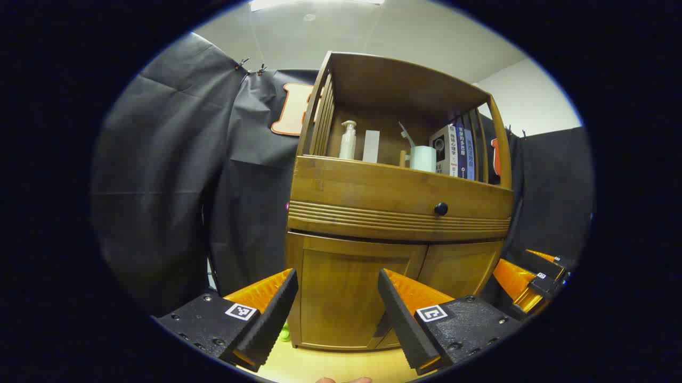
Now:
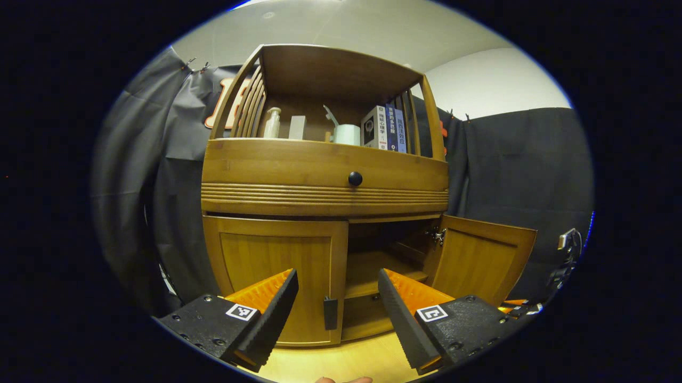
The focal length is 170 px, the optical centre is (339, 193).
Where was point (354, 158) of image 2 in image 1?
[439, 188]
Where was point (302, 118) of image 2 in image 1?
[377, 133]
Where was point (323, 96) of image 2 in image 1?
[390, 109]
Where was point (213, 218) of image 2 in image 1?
[299, 235]
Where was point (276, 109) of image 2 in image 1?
[351, 123]
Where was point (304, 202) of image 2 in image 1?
[393, 227]
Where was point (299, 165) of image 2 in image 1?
[392, 191]
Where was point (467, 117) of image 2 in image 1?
[523, 133]
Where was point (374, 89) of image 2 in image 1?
[443, 106]
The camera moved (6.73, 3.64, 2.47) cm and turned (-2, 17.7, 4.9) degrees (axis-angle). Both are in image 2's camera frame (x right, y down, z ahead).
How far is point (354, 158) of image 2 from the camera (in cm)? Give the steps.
Match in image 1: (439, 188)
Lens distortion: too large to triangulate
Estimated depth ≈ 30.5 cm
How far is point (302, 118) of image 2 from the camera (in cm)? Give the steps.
Match in image 1: (377, 133)
Lens distortion: too large to triangulate
Estimated depth ≈ 53.9 cm
